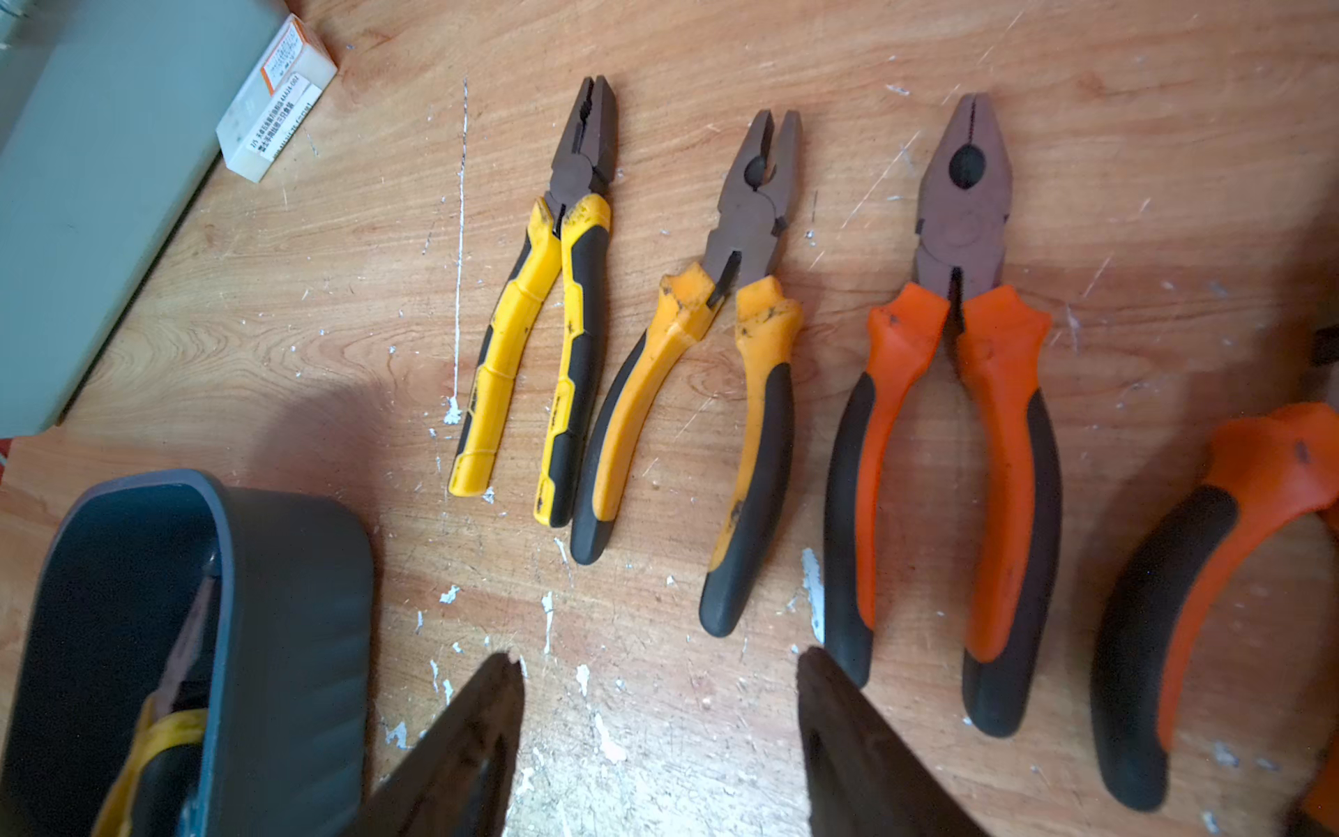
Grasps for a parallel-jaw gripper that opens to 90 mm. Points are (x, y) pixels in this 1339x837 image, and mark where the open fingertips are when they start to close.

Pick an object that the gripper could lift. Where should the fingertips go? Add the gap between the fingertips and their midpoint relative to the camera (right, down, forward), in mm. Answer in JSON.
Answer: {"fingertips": [[829, 349], [1102, 418]], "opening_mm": 71, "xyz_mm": [88, -8, 139]}

